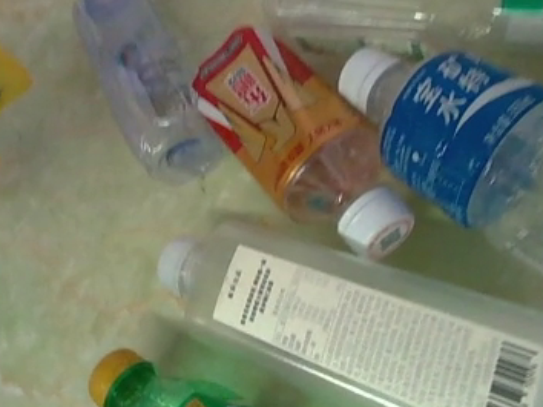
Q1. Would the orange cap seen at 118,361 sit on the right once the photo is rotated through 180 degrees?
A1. yes

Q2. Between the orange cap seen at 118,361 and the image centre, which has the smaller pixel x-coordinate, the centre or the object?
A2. the object

